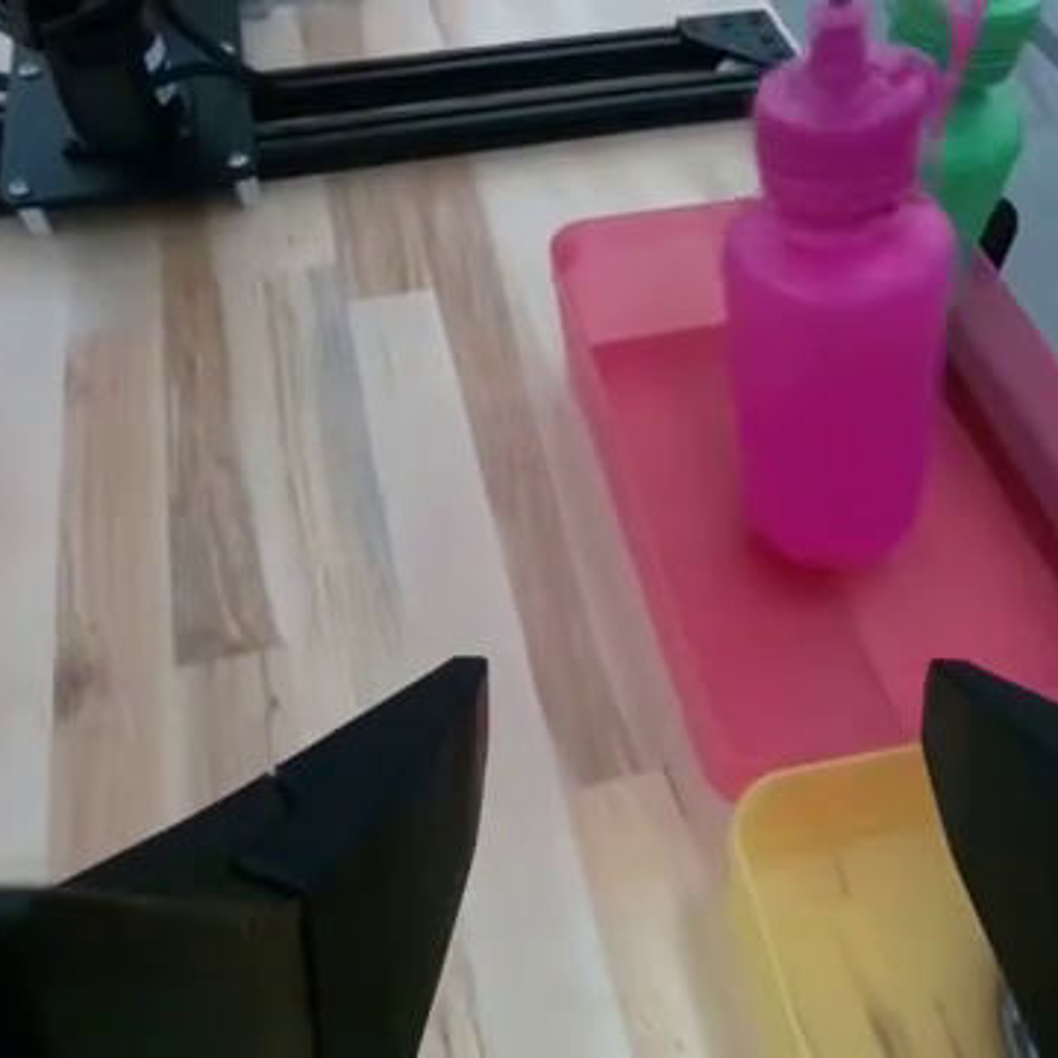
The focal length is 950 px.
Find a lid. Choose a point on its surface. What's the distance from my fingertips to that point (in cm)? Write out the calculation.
Where the fingertips would meet: at (714, 698), depth ≈ 10.9 cm
Lid: at (841, 104), depth ≈ 26.6 cm
Forward = object depth - fingertip depth = 26.6 - 10.9 = 15.7 cm
Right of the fingertips ≈ 5.1 cm
Down from the fingertips ≈ -14.0 cm
Straight-line distance = √(forward² + right² + down²) = √(15.7² + 5.1² + (-14.0)²) = 21.6 cm
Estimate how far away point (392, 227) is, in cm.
51.1
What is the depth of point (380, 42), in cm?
59.9
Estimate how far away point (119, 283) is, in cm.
47.8
